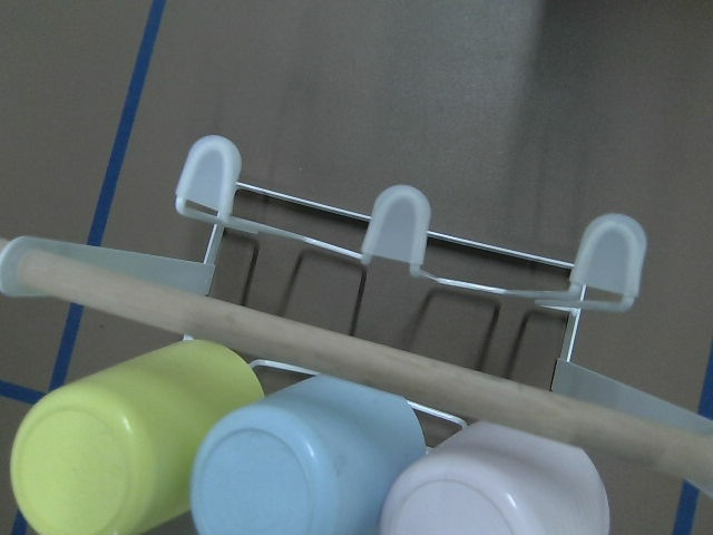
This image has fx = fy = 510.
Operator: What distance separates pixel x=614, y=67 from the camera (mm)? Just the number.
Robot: 323
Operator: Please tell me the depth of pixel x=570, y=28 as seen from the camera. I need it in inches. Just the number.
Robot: 12.9
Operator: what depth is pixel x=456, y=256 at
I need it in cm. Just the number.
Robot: 32.3
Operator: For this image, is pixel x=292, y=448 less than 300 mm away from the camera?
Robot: Yes.
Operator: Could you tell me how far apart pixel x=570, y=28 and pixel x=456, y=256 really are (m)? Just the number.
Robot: 0.163
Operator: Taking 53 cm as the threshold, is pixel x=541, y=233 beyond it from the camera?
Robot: No.
